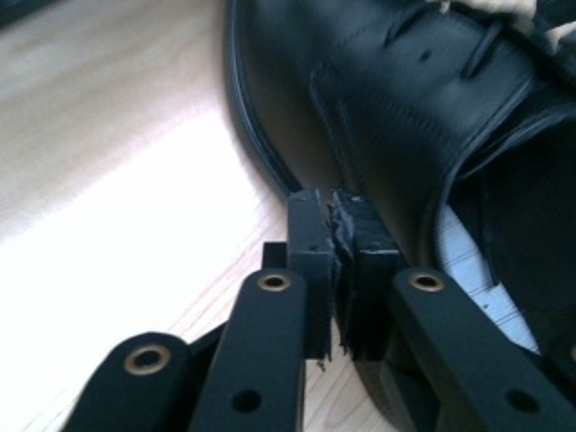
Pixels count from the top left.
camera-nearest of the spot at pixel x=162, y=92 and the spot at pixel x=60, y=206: the spot at pixel x=60, y=206
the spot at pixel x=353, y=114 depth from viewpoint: 15cm
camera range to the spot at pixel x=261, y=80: 18cm
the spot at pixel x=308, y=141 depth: 17cm
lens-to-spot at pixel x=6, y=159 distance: 17cm
